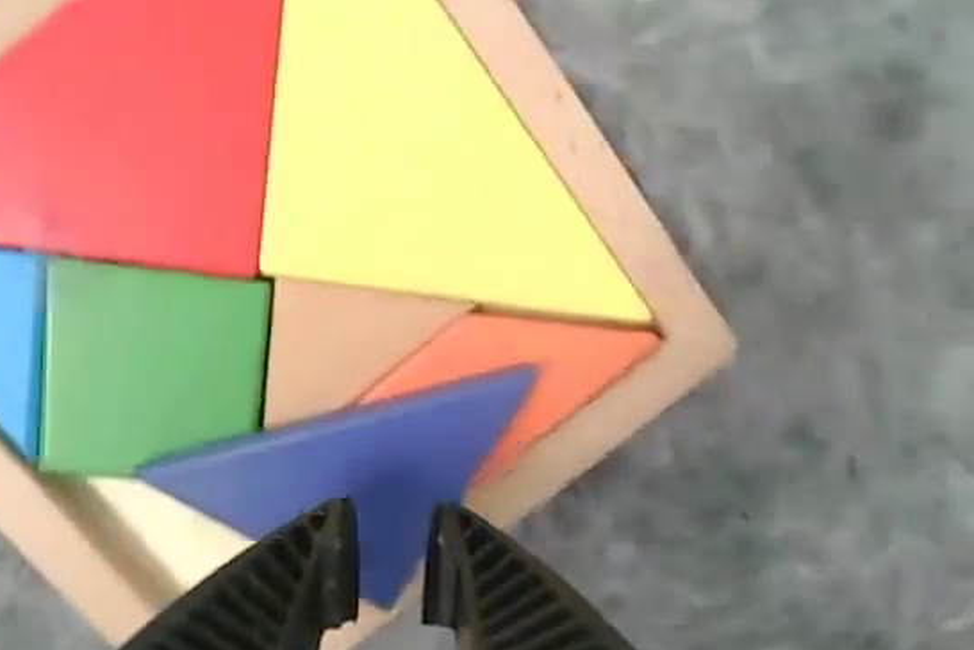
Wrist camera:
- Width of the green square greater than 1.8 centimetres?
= yep
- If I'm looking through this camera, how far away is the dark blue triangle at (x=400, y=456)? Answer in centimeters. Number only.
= 14.1
